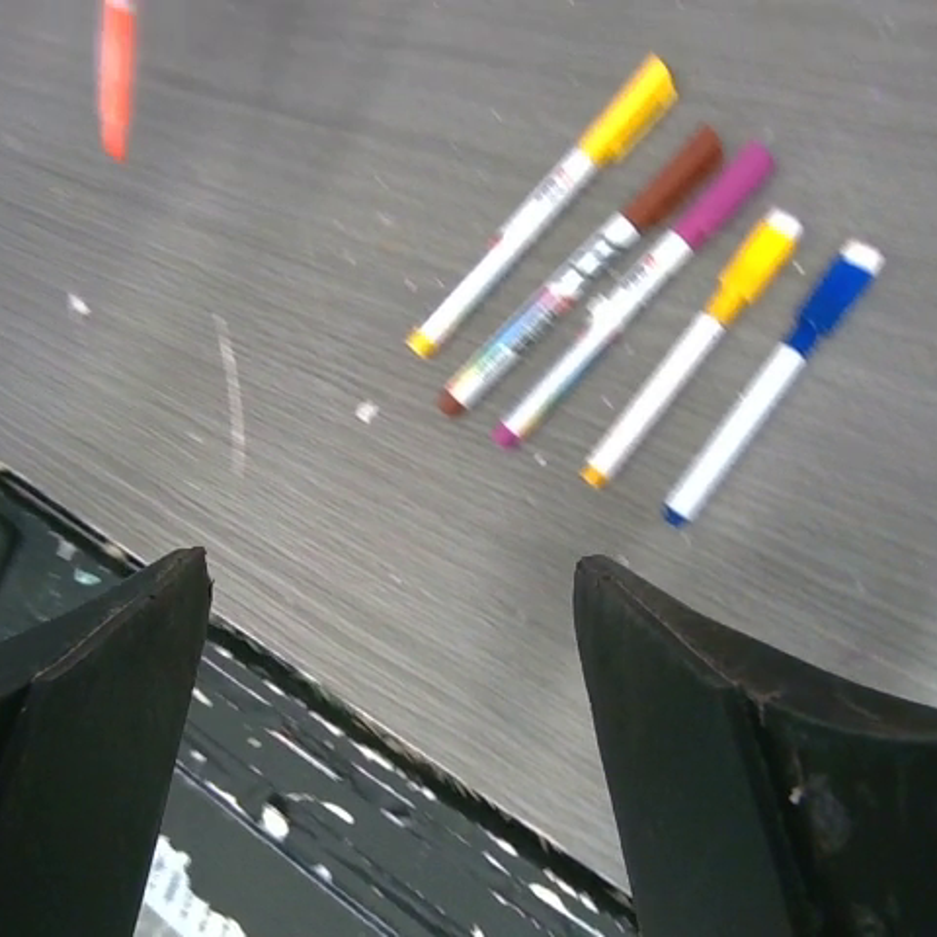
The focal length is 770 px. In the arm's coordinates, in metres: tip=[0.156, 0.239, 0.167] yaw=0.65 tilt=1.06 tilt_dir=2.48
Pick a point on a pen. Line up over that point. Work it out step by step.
Pen: at (859, 262)
Where the gripper would land: (570, 573)
Offset right in the picture ≈ 0.102 m
Offset up in the picture ≈ 0.100 m
Picture right, in the arm's axes = (cos(yaw), sin(yaw)) = (cos(0.65), sin(0.65)) = (0.796, 0.605)
Picture up, in the arm's axes = (-sin(yaw), cos(yaw)) = (-0.605, 0.796)
Move = offset right × picture right + offset up × picture up = 0.102 × (0.796, 0.605) + 0.100 × (-0.605, 0.796) = (0.021, 0.141) m
Goal = tip + move = (0.156, 0.239) + (0.021, 0.141) = (0.177, 0.380) m
Distance to move = √(0.021² + 0.141²) = 0.143 m
Already lined up (within 0.02 m)? 0.143 ≥ 0.02, so no
